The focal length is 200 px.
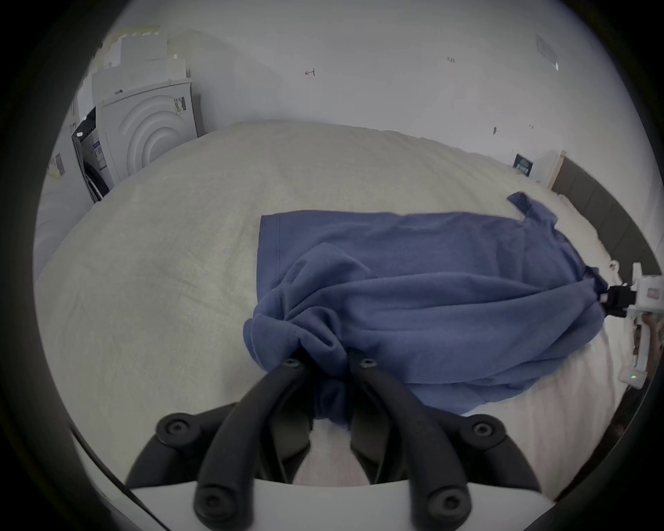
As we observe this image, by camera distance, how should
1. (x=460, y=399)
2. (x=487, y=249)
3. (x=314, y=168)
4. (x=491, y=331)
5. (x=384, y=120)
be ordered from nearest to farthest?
(x=460, y=399)
(x=491, y=331)
(x=487, y=249)
(x=314, y=168)
(x=384, y=120)

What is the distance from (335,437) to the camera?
0.261 feet

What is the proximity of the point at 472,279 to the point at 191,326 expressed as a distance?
0.22 meters

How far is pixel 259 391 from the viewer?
2.51 inches

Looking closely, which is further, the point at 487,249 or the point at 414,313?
the point at 487,249

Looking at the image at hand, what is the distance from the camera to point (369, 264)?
0.15 m

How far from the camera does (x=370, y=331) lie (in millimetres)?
115

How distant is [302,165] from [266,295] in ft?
0.80

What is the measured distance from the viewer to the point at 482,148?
73.3cm

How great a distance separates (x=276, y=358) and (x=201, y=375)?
5.8cm

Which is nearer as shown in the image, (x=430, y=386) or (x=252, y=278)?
(x=430, y=386)

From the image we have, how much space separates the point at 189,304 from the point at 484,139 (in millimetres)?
1298

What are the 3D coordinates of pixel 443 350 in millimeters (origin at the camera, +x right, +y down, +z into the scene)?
(70, 53, 104)

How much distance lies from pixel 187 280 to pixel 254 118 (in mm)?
1040

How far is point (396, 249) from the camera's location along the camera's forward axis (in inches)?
6.62

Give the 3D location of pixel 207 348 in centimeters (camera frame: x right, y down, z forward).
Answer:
(-8.3, 5.5, 10.6)

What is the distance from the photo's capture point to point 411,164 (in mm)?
343

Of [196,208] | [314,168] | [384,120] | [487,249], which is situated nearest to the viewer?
[487,249]

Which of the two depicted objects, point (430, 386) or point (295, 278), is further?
point (295, 278)

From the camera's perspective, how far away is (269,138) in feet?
1.41

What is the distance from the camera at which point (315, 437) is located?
79mm

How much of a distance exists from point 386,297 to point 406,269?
1.45 inches

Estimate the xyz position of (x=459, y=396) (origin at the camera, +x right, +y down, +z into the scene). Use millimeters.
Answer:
(81, 83, 90)
